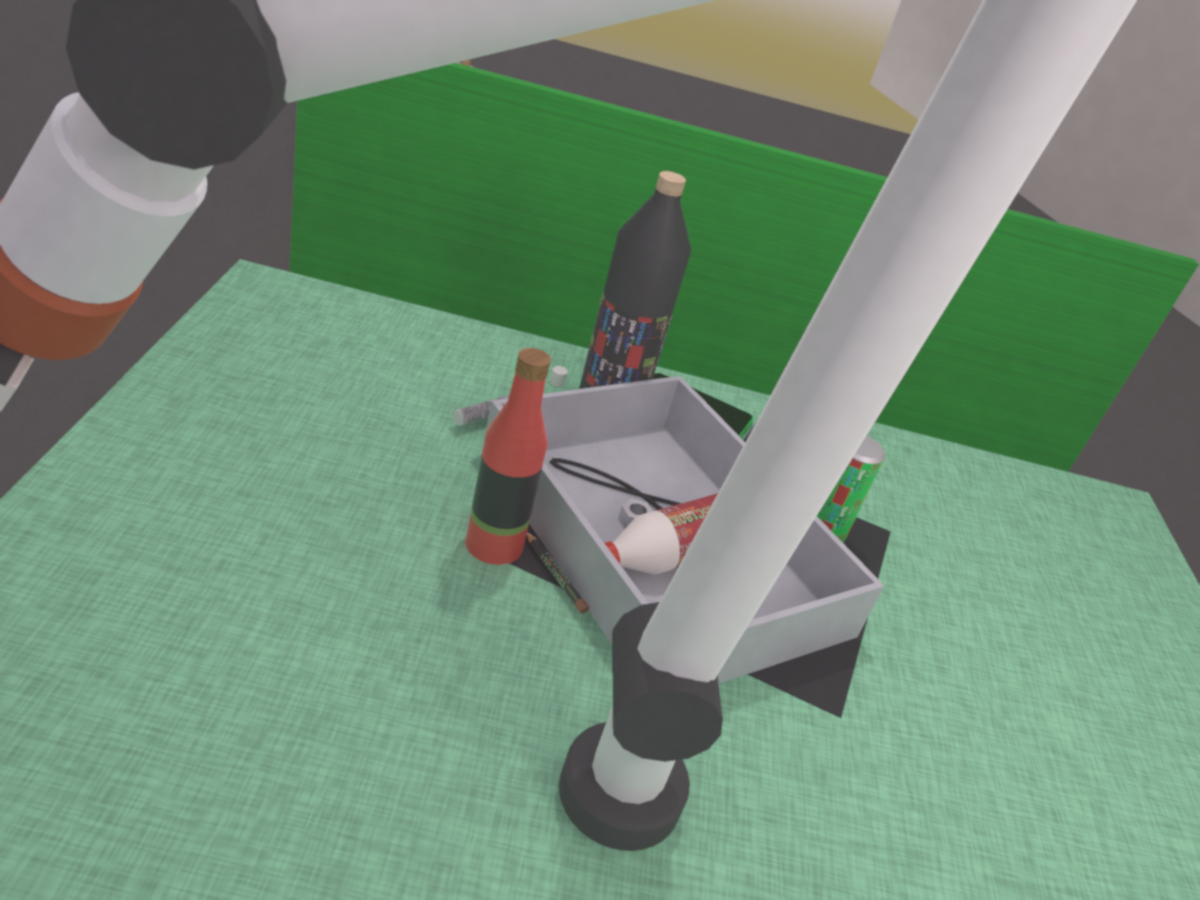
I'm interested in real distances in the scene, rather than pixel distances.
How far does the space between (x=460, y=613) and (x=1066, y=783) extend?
59.7 centimetres

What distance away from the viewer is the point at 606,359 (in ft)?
3.987

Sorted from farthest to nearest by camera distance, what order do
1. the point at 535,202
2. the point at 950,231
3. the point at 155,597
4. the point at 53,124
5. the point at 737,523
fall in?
the point at 535,202 > the point at 155,597 > the point at 737,523 > the point at 950,231 > the point at 53,124

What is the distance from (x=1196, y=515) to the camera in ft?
9.086

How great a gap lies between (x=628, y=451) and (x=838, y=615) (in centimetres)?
34.3

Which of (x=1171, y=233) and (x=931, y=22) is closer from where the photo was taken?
(x=1171, y=233)

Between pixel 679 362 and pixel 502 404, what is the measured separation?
60.5cm

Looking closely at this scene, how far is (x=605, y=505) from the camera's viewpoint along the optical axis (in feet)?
3.686

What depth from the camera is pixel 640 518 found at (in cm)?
102.9

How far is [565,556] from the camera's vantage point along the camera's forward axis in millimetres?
1016

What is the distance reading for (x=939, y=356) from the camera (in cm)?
159.8

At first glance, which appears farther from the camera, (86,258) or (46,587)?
(46,587)

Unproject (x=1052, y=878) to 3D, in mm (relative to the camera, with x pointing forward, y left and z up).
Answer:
(860, -388, -368)

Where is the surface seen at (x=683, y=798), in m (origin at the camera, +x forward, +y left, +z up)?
(0.800, -0.067, -0.278)

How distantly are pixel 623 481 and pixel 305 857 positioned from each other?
556mm

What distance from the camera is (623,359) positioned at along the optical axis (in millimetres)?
1207

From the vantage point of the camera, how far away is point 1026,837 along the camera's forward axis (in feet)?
2.916
